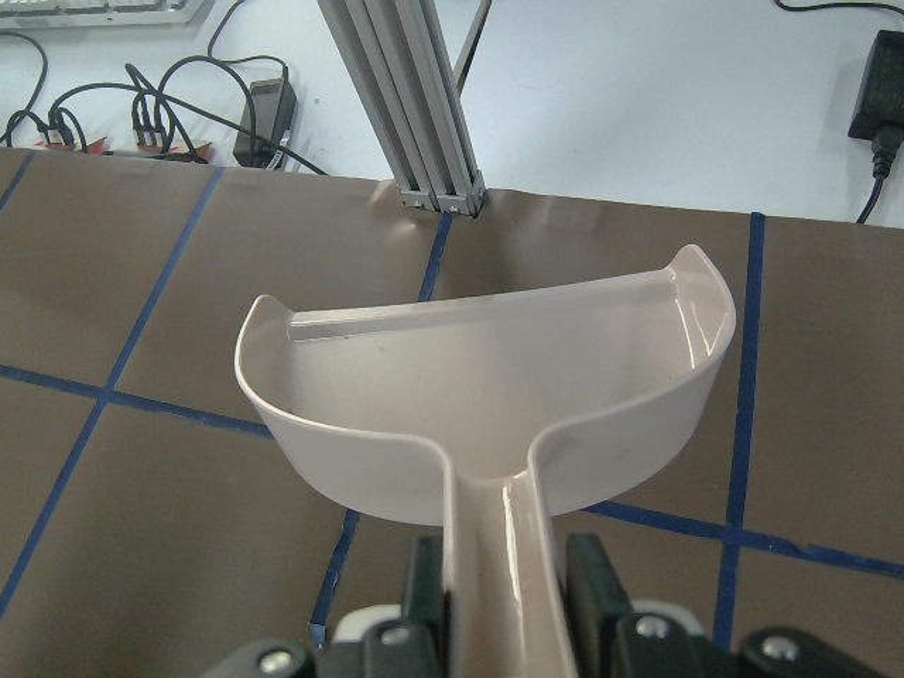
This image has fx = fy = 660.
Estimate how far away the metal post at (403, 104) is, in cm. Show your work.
True size ~ 6.8 cm
Edges: (369, 120), (456, 82)
Size in the image = sqrt((456 - 369)**2 + (120 - 82)**2) = 95 px
Distance = focal length * true size / size in the image = 660 * 6.8 / 95 = 47.2 cm
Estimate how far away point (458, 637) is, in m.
0.129
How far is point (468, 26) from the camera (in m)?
0.768
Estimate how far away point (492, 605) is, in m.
0.147
